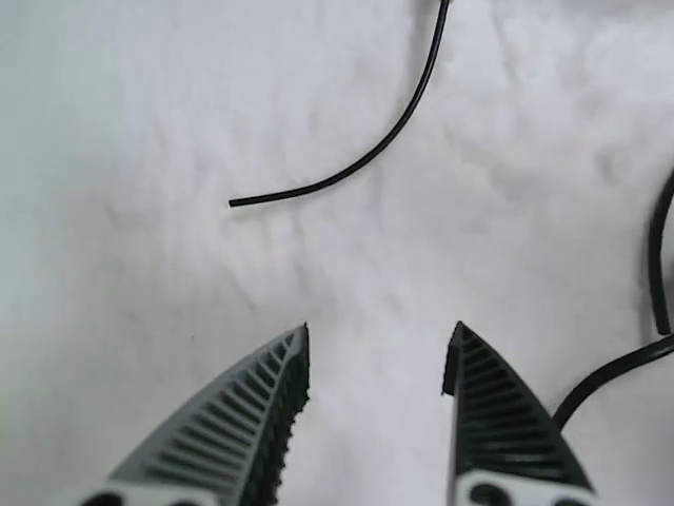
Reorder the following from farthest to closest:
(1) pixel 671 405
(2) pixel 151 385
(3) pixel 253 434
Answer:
(2) pixel 151 385, (1) pixel 671 405, (3) pixel 253 434

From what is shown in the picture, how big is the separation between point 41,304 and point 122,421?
0.057 metres

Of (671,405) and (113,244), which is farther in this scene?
(113,244)

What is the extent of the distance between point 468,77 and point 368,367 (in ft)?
0.354

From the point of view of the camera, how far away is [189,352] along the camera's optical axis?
180mm

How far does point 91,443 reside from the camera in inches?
7.27

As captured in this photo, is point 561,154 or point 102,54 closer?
point 561,154

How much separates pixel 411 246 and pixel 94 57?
0.483ft

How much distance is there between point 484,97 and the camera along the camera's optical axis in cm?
16.8

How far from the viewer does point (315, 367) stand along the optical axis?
0.563 feet

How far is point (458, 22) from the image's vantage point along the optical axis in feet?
0.559

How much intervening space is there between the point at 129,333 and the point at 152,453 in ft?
0.354

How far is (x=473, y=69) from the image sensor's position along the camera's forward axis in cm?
16.9

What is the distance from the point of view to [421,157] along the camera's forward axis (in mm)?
171

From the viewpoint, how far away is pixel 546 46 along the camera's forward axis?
166 mm

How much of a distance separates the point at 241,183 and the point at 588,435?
0.147 m

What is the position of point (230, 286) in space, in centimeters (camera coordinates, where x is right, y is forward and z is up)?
(-3.6, 17.9, -1.5)

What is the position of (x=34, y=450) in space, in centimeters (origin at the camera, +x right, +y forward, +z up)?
(-11.5, 18.9, -8.0)

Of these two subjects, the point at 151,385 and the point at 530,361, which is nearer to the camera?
the point at 530,361

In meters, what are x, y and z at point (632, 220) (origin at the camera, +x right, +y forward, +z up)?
(0.101, 0.159, 0.009)

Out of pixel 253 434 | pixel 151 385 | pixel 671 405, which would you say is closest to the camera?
pixel 253 434

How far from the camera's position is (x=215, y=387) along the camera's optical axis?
103mm

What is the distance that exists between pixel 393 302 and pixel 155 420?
10.0 centimetres
